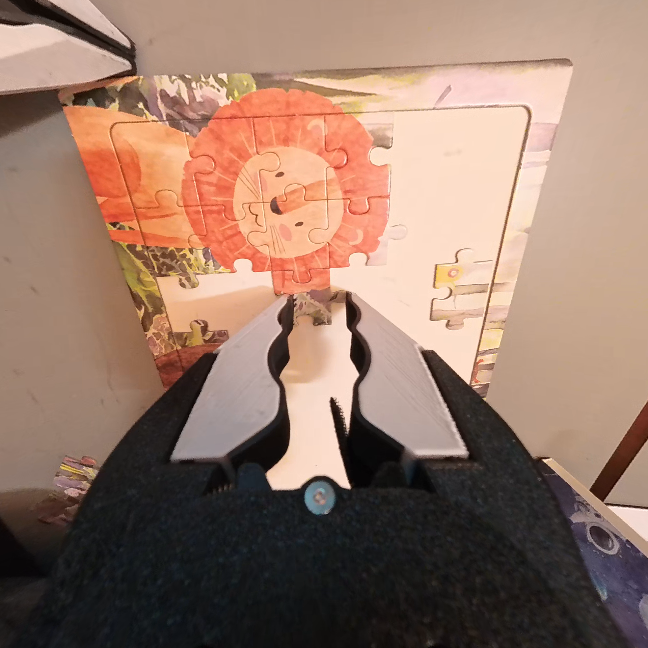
**Next, the distance between the surface at (x=384, y=191) and the lion puzzle board located at (x=456, y=168).**
About 3.5 centimetres.

**From where the camera sits, does the blue space puzzle located at (x=603, y=547) lie nearer than the lion puzzle board located at (x=456, y=168)? Write 1 for yes and 0 for no.**
0

**For the log: distance between the blue space puzzle located at (x=603, y=547) and the surface at (x=207, y=459)?**
About 26.2 centimetres.

**From this vantage point, how far off is the surface at (x=384, y=191)?**
About 13.4 centimetres.

**the surface at (x=573, y=15) or the surface at (x=207, y=459) nearer to camera**
The surface at (x=207, y=459).

**Has the surface at (x=393, y=332) got more than 24 centimetres of space between it and the camera? Write 1 for yes and 0 for no.**
0

